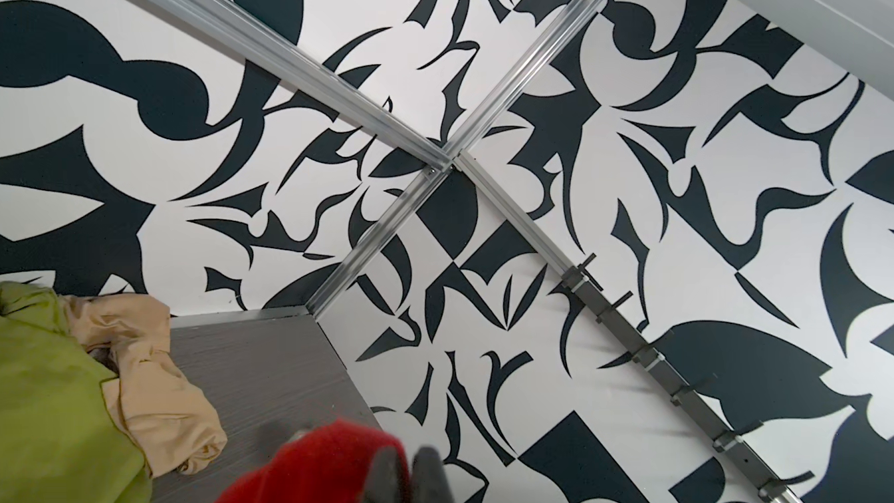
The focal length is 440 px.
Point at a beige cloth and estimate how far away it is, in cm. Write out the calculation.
Pixel: (162, 412)
Edge pixels: (107, 296), (191, 472)
Span in pixels = sqrt((191 - 107)**2 + (472 - 296)**2) = 195 px
Actual span ~ 22.6 cm
Distance from the camera = focal length * actual span / span in pixels = 440 * 22.6 / 195 = 51.0 cm
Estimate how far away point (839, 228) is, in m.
0.651
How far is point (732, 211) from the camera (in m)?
0.708
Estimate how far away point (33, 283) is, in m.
0.491
